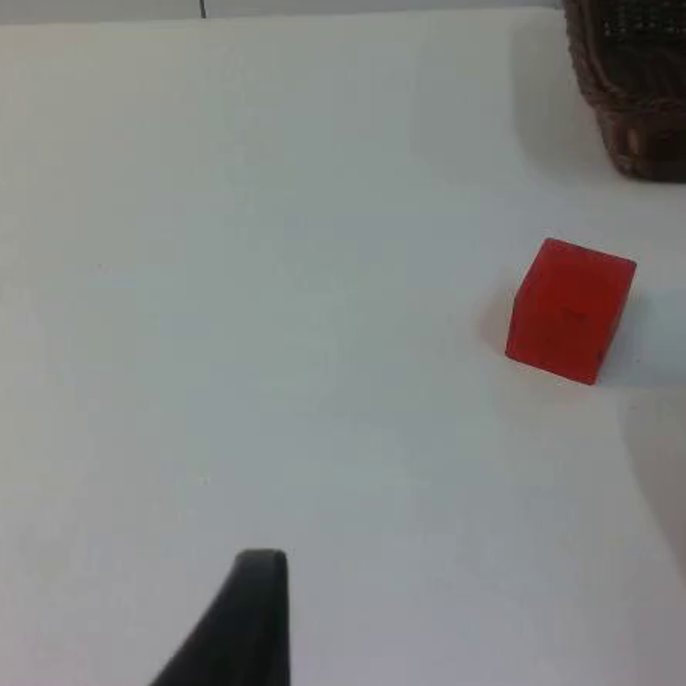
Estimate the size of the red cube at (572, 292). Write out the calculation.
True span ≈ 6.6 cm
Edges: (546, 370), (587, 249)
Span in pixels = sqrt((587 - 546)^2 + (370 - 249)^2) = 128 px
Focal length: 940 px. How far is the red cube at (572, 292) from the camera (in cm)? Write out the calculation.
Distance = focal length * true span / span in pixels = 940 * 6.6 / 128 = 48.5 cm
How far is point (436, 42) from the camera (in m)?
0.717
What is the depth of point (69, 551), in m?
0.446
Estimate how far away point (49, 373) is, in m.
0.518
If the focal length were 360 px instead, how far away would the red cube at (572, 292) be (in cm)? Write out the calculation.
Distance = focal length * true span / span in pixels = 360 * 6.6 / 128 = 18.6 cm
